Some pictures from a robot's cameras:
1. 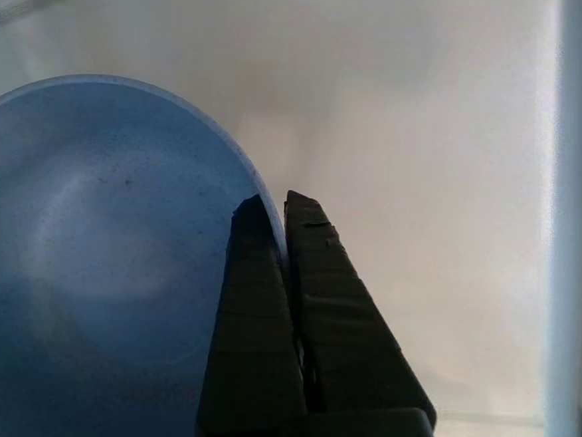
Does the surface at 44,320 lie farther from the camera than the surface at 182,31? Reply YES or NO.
NO
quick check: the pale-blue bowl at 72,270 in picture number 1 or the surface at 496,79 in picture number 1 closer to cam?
pale-blue bowl at 72,270 in picture number 1
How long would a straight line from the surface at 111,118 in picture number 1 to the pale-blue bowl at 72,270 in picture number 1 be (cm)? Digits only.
6.2
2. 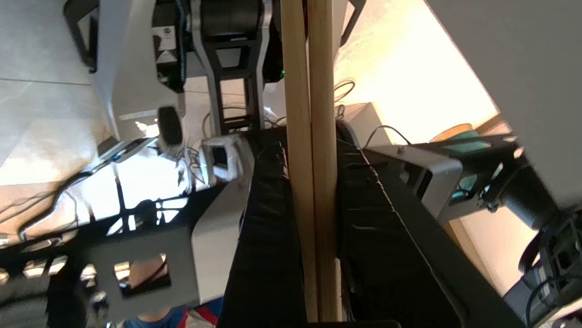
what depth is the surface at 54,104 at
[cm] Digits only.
102.6
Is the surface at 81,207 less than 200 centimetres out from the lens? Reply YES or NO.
YES
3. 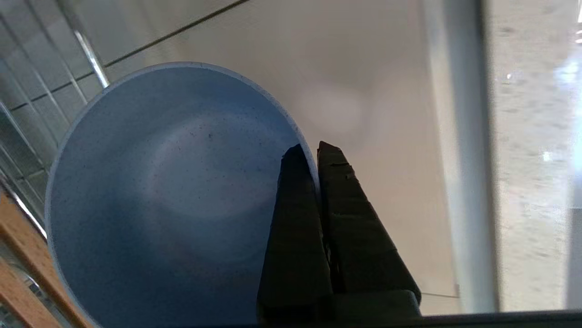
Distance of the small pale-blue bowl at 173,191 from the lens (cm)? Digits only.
16.6
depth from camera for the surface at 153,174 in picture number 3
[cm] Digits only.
16.3
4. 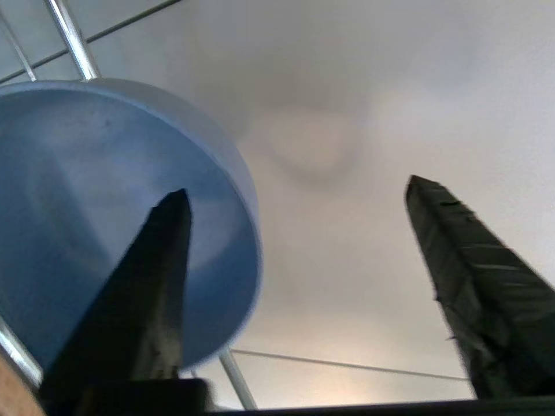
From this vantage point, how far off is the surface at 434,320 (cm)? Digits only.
25.8
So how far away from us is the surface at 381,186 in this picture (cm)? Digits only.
22.3
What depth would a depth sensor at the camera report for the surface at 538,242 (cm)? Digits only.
20.3
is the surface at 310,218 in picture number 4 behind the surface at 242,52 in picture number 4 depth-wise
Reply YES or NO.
YES
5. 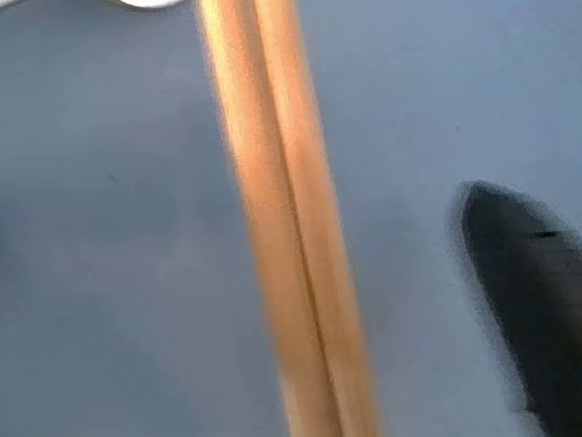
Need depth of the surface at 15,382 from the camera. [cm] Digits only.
12.1
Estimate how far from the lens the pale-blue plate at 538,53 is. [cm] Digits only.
15.1
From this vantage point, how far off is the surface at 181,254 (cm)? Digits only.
13.2
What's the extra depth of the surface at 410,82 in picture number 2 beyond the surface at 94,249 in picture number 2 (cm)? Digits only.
121.3
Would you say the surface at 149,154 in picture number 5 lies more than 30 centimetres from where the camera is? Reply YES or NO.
NO
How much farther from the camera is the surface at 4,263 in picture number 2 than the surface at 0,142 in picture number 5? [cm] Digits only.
17.7
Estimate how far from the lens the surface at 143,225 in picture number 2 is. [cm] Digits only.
34.0
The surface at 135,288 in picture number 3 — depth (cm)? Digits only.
14.2
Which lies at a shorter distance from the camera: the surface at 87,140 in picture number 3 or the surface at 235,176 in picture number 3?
surface at 87,140 in picture number 3
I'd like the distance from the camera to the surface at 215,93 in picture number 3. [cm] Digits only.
14.3
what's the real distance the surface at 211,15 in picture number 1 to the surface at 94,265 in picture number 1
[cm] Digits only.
12.4
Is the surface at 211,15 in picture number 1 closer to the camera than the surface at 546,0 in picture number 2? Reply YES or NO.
NO
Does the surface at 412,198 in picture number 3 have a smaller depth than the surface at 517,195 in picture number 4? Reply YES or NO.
NO
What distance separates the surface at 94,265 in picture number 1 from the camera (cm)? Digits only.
16.0
